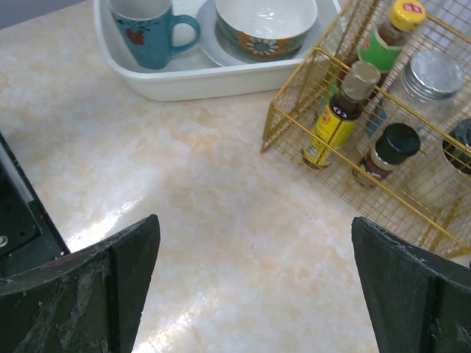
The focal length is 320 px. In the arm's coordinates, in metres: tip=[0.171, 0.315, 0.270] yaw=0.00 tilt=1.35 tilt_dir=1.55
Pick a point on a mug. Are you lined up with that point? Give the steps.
Mug: pixel (145, 20)
Going straight down, the gripper lands at: (232, 296)
Offset right in the image ~ -0.132 m
Offset up in the image ~ 0.314 m
Image right, in the arm's axes = (cos(yaw), sin(yaw)) = (cos(0.00), sin(0.00)) = (1.000, 0.000)
Image up, in the arm's axes = (-sin(yaw), cos(yaw)) = (0.000, 1.000)
Move = offset right * image right + offset up * image up = -0.132 * (1.000, 0.000) + 0.314 * (0.000, 1.000) = (-0.132, 0.314) m
Target = tip + move = (0.171, 0.315) + (-0.132, 0.314) = (0.039, 0.629) m
Length of the move = sqrt((-0.132)**2 + 0.314**2) = 0.341 m
Lined up (within 0.02 m)? 0.341 >= 0.02, so no
